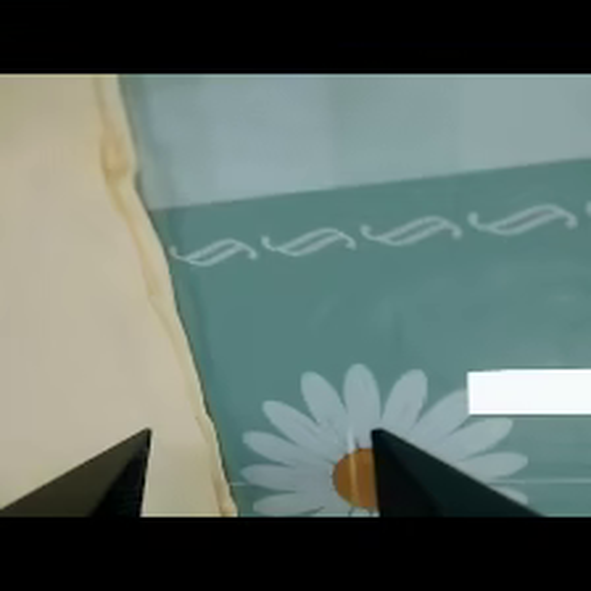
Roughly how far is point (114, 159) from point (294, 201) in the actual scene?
6.5 cm.
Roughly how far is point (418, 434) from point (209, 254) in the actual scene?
11.1 cm.
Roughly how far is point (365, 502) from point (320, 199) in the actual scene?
13.9 cm.
